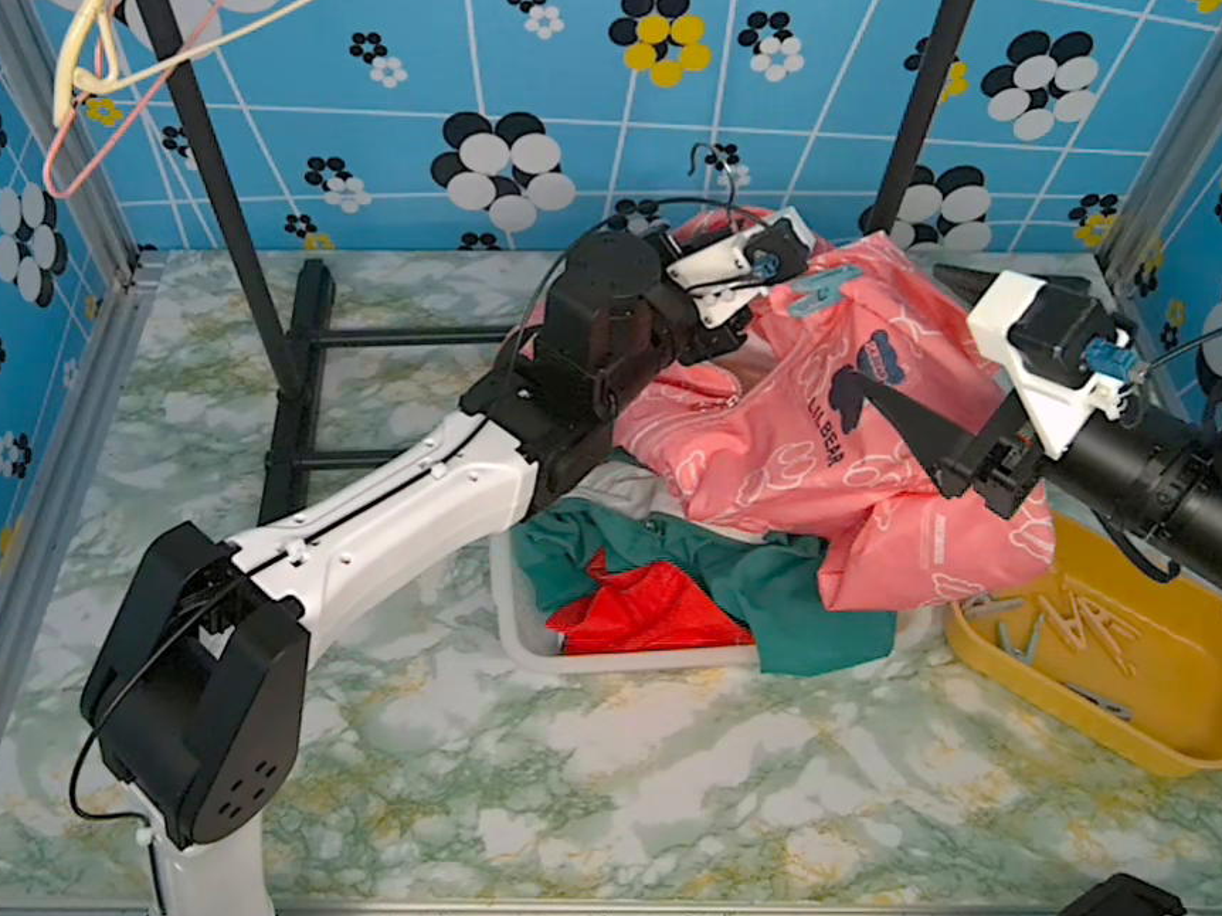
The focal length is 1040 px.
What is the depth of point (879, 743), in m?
0.873
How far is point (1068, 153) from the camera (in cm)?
115.5
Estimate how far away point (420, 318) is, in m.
1.174
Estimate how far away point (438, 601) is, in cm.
95.9
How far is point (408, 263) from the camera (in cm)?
122.6
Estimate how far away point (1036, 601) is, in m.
0.943
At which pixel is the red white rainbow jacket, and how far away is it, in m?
(648, 609), 0.843 m
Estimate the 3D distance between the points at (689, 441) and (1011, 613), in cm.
38.1
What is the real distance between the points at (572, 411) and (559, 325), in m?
0.063
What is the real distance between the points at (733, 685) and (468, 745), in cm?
23.4
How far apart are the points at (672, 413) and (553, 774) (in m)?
0.319
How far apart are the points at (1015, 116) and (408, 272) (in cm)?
69.4
